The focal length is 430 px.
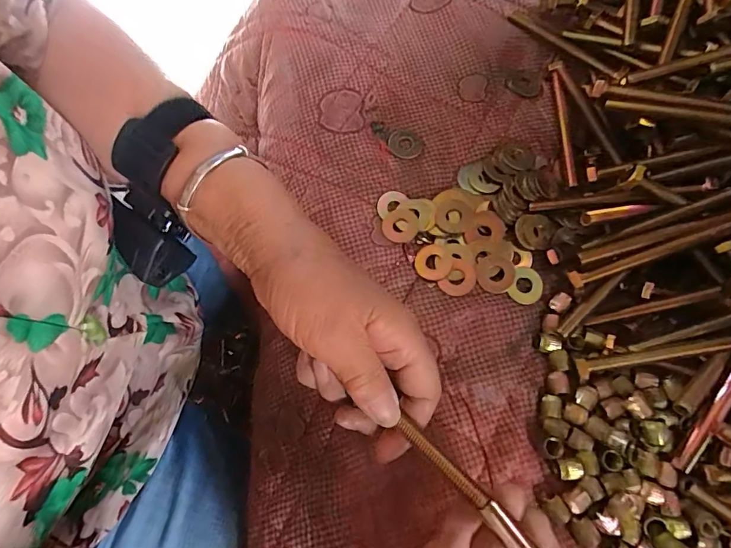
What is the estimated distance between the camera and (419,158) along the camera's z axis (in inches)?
12.24

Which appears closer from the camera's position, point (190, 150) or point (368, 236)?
point (190, 150)

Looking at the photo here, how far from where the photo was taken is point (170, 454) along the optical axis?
0.34 meters

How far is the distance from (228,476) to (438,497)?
19.4 cm

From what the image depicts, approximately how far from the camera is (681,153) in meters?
0.27

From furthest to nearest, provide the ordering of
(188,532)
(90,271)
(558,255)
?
1. (188,532)
2. (558,255)
3. (90,271)

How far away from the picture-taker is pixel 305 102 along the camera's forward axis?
0.32 meters

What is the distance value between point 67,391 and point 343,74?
275 millimetres

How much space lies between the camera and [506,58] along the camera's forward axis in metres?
0.34

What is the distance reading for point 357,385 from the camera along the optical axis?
20.6cm

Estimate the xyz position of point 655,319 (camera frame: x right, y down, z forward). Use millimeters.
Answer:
(187, 29, 283)

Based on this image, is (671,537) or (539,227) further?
(539,227)

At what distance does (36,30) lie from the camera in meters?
0.22

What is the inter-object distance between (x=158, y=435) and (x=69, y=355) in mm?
154

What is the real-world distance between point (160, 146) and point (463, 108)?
0.21 m

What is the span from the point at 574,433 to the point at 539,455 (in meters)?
0.02

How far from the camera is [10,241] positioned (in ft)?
0.59

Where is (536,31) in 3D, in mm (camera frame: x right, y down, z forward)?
(137, -194, 349)

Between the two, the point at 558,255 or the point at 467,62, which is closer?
the point at 558,255

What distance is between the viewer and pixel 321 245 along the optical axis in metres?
0.21

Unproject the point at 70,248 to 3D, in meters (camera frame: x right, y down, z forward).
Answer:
(-0.144, -0.012, 0.207)

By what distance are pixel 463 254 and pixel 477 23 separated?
20.3 cm

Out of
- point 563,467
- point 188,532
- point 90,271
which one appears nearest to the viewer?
point 90,271
